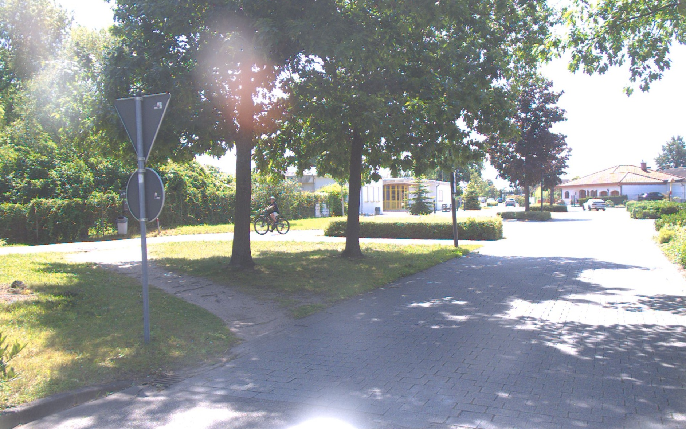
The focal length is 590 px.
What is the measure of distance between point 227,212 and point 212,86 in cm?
2020

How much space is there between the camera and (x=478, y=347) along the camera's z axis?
6.47 metres

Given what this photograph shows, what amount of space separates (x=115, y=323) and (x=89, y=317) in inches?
22.0

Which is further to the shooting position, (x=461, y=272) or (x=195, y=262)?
(x=195, y=262)

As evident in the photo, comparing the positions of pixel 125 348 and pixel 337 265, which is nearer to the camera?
pixel 125 348

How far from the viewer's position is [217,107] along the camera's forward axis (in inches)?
522

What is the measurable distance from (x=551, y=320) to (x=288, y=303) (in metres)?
3.98

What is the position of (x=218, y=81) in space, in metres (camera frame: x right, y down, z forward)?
(-2.37, -2.41, 11.19)

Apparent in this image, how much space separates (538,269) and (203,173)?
73.9 ft

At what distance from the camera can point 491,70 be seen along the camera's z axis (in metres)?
12.2

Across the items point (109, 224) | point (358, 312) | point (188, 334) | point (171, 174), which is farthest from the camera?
point (171, 174)

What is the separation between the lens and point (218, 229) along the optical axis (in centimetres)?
2716

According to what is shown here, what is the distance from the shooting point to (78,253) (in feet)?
56.8

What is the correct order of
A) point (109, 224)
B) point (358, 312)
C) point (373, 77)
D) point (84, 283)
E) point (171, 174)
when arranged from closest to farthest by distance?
point (358, 312) → point (84, 283) → point (373, 77) → point (109, 224) → point (171, 174)

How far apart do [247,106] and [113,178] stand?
1808 cm

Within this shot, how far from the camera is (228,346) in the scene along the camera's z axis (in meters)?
6.79

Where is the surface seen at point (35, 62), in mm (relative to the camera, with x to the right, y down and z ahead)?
(-5469, -2578, 10502)

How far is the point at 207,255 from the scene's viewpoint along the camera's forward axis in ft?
53.7

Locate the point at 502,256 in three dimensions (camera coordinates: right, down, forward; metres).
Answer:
(4.48, 1.13, 16.46)

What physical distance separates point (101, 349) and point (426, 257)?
1054cm

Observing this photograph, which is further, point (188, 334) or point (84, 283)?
point (84, 283)

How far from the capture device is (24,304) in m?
8.71

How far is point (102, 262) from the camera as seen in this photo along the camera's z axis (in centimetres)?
1506
